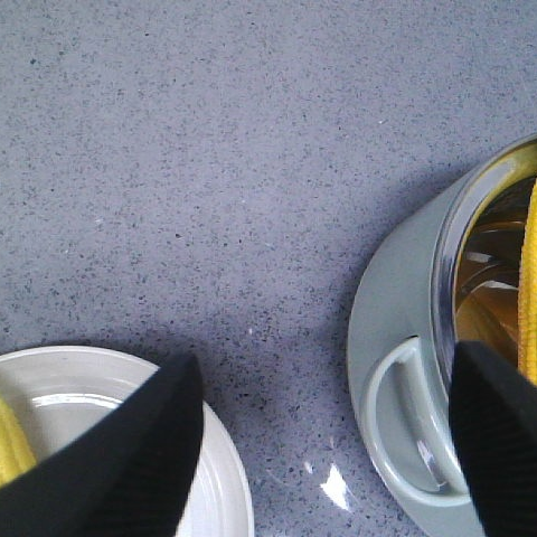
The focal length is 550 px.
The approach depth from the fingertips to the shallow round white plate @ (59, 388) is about 153 mm.
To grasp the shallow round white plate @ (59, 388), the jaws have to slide left.
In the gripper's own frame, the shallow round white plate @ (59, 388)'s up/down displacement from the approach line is 111 mm down.
